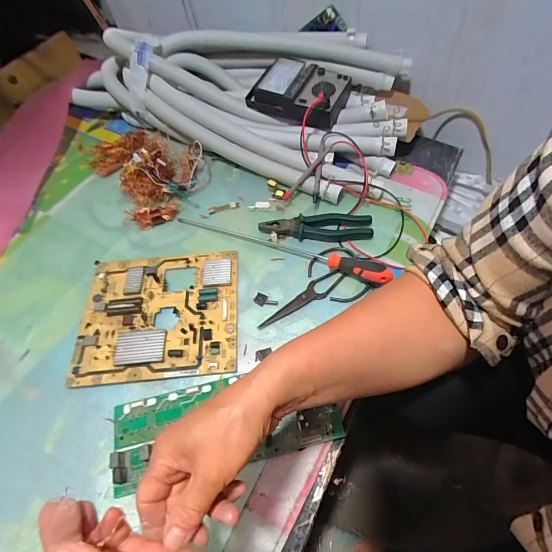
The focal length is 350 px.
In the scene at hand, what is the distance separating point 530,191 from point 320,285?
354 mm

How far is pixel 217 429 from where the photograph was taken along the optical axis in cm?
24.7

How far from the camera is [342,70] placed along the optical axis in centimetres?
70.6

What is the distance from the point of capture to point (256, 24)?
829 millimetres

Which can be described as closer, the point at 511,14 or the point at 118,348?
the point at 118,348

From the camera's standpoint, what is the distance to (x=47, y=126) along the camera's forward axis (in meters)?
0.784

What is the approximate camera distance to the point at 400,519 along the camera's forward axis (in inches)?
24.32

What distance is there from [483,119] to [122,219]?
0.797 meters

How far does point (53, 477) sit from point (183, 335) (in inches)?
9.28

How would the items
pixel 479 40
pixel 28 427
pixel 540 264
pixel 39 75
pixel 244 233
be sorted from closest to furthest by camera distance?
pixel 540 264, pixel 28 427, pixel 244 233, pixel 479 40, pixel 39 75

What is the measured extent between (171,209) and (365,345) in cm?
48.7

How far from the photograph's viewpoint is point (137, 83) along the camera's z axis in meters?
0.706

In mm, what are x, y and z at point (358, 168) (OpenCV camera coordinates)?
(168, -216, 711)

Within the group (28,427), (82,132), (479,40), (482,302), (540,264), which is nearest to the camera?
(540,264)

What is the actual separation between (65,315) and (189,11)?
2.516 ft

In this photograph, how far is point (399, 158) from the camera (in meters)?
0.724

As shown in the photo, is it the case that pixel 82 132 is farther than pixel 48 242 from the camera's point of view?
Yes

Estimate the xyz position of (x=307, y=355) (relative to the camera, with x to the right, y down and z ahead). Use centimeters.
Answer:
(2.6, 6.2, 27.4)

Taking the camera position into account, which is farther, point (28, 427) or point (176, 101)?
point (176, 101)

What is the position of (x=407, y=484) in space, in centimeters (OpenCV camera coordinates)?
(25.3, 40.1, 65.2)

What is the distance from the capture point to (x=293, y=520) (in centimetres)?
40.7

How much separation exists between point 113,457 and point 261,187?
1.616ft

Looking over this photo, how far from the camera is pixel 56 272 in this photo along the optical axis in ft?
2.037
